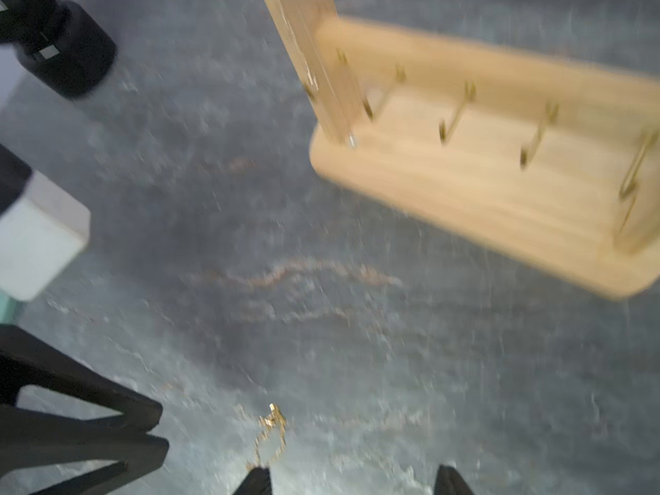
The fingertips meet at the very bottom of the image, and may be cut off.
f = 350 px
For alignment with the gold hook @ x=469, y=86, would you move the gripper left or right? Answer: right
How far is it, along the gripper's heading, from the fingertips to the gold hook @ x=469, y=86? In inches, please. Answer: 5 inches
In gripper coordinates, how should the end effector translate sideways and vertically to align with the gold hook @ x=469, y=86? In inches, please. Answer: right 2 inches; up 4 inches
